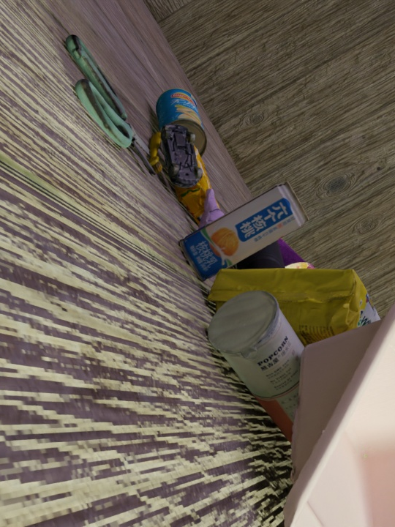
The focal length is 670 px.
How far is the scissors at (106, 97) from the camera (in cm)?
71.6
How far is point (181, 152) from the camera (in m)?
0.836
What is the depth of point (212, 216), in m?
0.867
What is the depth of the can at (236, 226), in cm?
72.7
